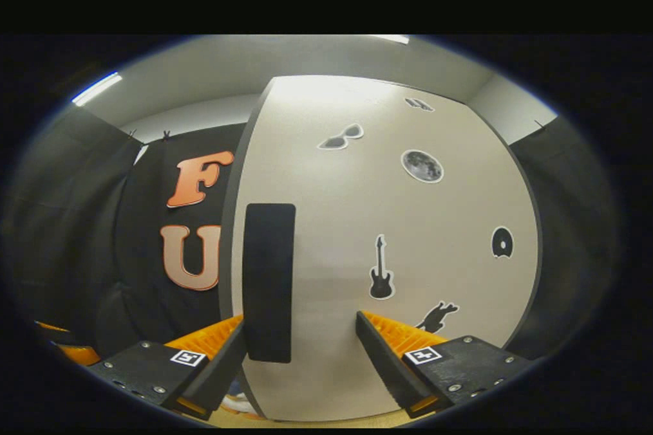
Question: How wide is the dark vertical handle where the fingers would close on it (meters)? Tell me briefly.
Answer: Looks like 0.030 m.

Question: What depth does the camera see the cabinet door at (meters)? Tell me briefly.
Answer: Around 0.157 m.

